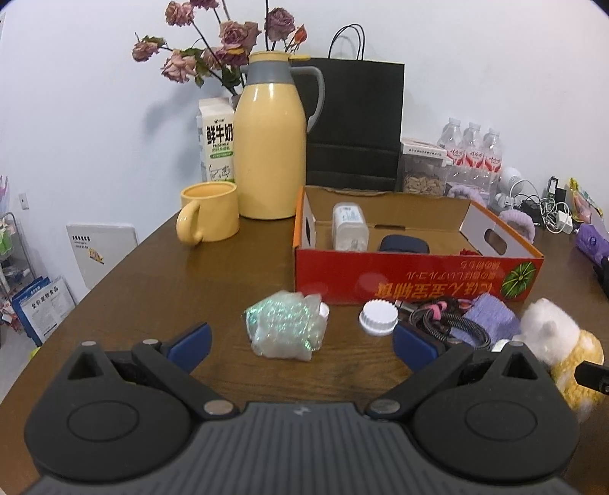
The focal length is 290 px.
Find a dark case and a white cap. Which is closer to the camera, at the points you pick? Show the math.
Dark case: pixel (404, 244), depth ~ 38.8 cm
White cap: pixel (379, 316), depth ~ 27.2 cm
Comparison: 27.2 < 38.8
Closer: white cap
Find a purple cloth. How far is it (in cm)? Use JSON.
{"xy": [491, 316], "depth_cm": 26.1}
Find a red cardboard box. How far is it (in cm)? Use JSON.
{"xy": [415, 280], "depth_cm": 28.9}
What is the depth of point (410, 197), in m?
0.474
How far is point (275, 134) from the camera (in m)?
0.455
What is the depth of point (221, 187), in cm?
47.9
